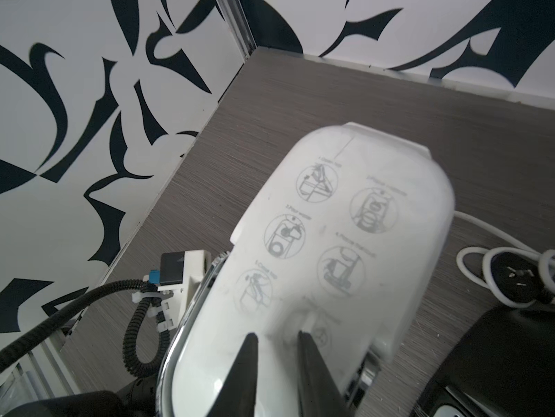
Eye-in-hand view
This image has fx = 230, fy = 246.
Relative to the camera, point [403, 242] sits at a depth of 11 centimeters.
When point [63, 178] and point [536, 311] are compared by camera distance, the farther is point [63, 178].
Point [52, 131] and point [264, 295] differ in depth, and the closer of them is point [264, 295].
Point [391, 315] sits 10 centimeters from the camera.
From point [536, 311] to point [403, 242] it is 26 centimeters.
